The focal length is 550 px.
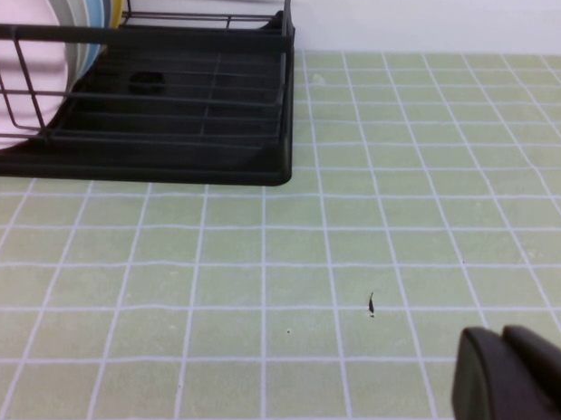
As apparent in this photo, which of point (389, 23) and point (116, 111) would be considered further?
point (389, 23)

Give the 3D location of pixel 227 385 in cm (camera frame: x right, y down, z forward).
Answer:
(-3.0, 9.9, 31.1)

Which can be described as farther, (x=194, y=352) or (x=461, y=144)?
(x=461, y=144)

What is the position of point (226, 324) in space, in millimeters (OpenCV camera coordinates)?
(-34, 71, 340)

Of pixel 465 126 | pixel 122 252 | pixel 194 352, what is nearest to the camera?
pixel 194 352

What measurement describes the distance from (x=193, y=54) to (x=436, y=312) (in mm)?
372

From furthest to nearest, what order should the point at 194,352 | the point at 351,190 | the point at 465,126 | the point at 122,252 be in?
the point at 465,126
the point at 351,190
the point at 122,252
the point at 194,352

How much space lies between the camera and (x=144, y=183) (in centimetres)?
43.0

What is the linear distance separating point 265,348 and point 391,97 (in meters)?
0.32

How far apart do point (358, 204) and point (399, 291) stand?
87mm

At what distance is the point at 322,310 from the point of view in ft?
1.16

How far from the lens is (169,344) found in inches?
12.88

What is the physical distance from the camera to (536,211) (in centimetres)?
43.7

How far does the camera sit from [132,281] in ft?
1.18

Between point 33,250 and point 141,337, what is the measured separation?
106 mm

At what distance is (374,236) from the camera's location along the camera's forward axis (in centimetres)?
40.4

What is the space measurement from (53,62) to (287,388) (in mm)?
313

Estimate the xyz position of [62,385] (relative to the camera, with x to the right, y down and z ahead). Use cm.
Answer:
(-12.1, 9.7, 30.4)

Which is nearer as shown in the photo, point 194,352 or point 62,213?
point 194,352

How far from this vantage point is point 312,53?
606 mm

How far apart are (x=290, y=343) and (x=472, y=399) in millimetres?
236

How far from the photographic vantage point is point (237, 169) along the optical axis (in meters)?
0.43

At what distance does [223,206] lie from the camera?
1.368 feet
